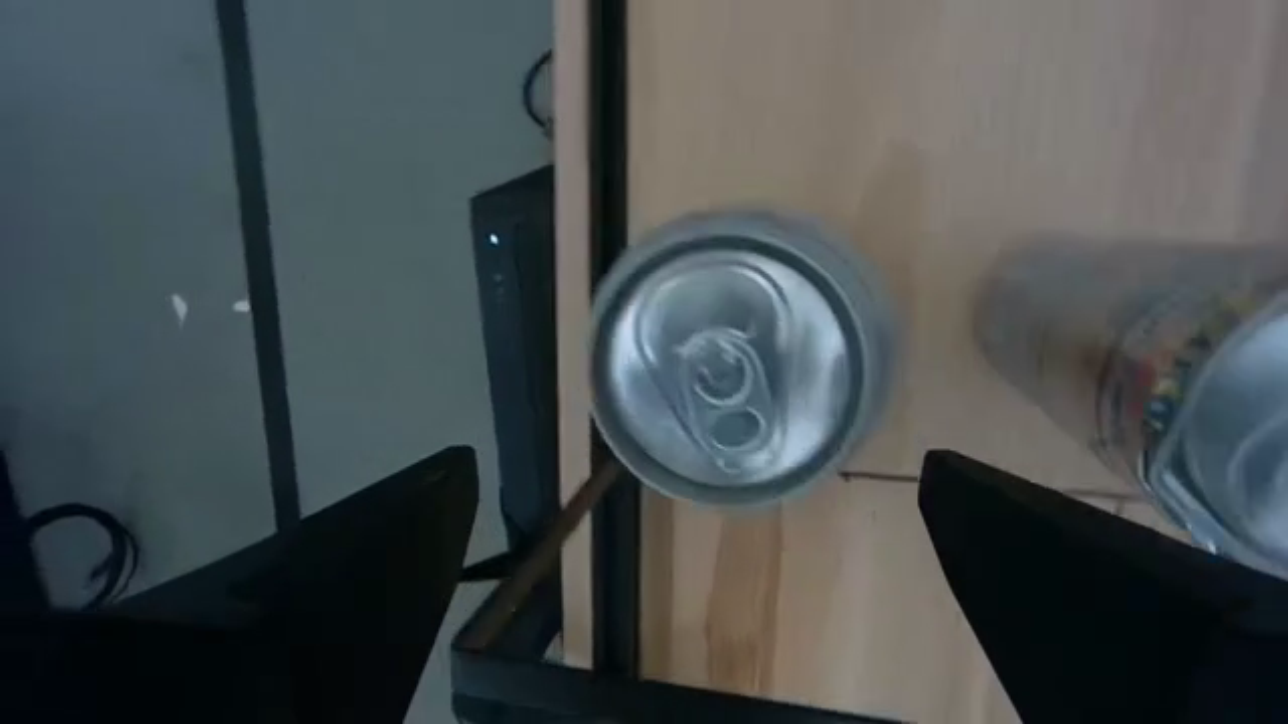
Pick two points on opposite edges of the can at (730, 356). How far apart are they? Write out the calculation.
Actual size: about 5.7 cm
Opposite edges: (592, 356), (890, 356)
Size in the image = 890 - 592 = 298 px
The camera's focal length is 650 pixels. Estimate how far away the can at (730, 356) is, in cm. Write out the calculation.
Depth = focal length * actual size / size in the image = 650 * 5.7 / 298 = 12.4 cm
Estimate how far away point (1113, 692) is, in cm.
6.9
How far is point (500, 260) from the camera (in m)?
0.675
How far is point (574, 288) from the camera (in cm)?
28.6
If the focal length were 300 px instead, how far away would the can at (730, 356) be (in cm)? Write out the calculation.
Depth = focal length * actual size / size in the image = 300 * 5.7 / 298 = 5.7 cm
